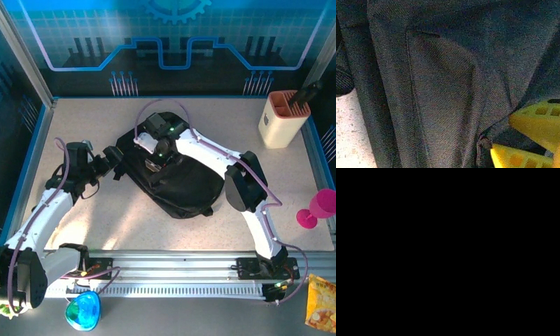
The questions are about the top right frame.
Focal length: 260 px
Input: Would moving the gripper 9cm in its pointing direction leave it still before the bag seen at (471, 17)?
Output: yes
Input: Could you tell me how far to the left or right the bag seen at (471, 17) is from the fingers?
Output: I'd say 4.2cm to the right.
